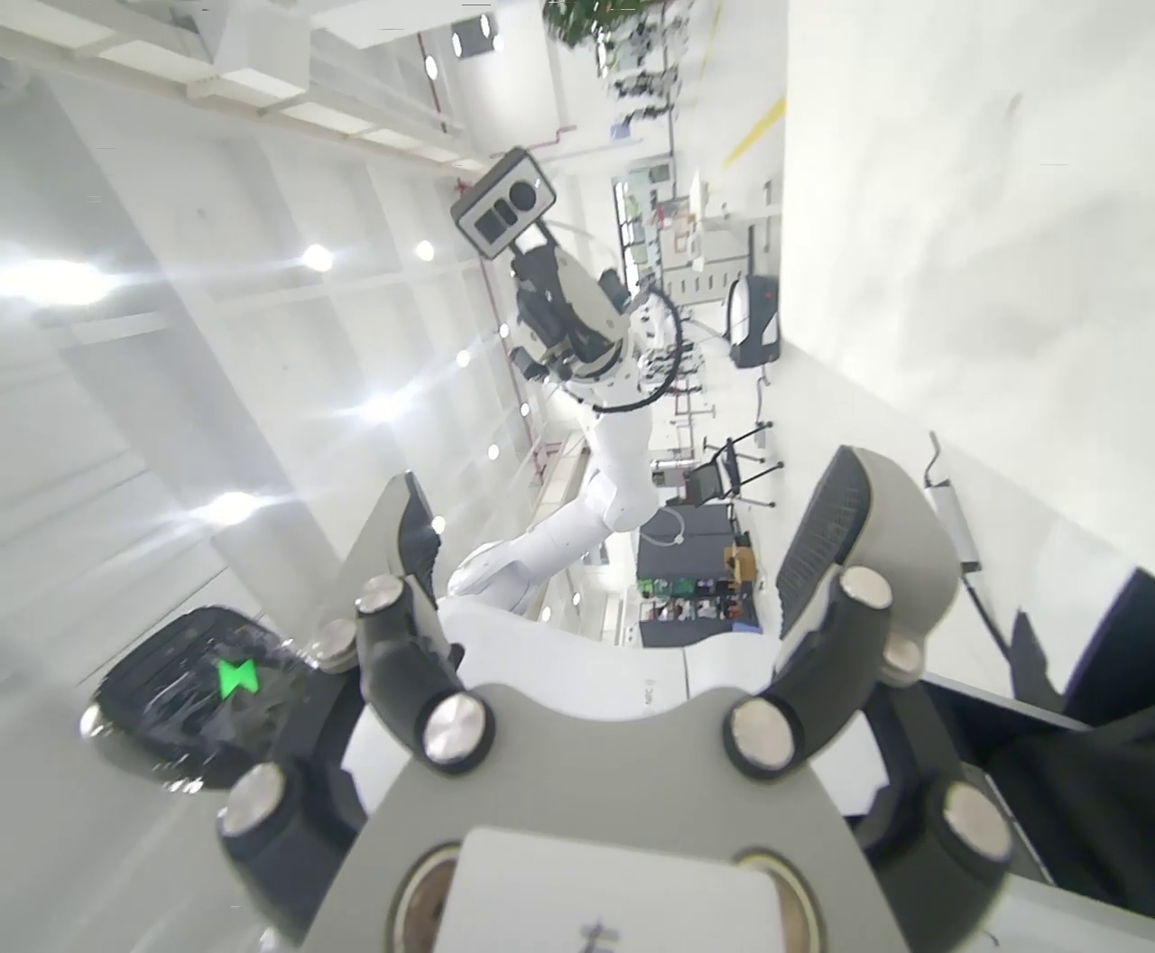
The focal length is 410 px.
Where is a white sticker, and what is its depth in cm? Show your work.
Pixel: (523, 892)
Edge pixels: (451, 890), (775, 890)
Size in the image = 775 - 451 = 324 px
True size ≈ 3.6 cm
Distance from the camera = focal length * true size / size in the image = 410 * 3.6 / 324 = 4.6 cm
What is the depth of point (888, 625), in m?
0.07
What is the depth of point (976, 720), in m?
0.49
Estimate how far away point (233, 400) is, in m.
3.93
